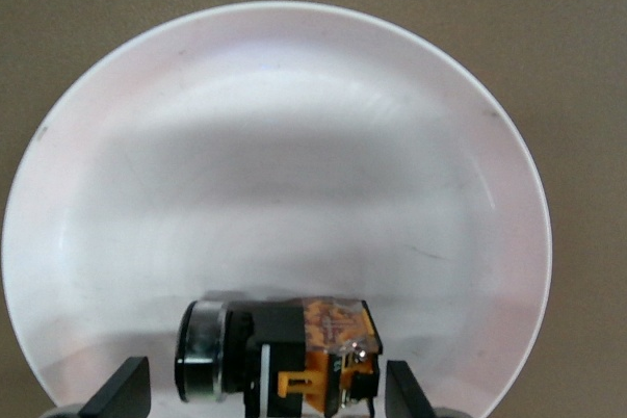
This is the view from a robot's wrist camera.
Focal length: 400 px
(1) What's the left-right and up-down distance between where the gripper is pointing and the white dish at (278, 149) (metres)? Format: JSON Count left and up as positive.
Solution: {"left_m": -0.004, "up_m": 0.088}
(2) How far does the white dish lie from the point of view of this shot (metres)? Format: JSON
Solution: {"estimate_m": 0.139}
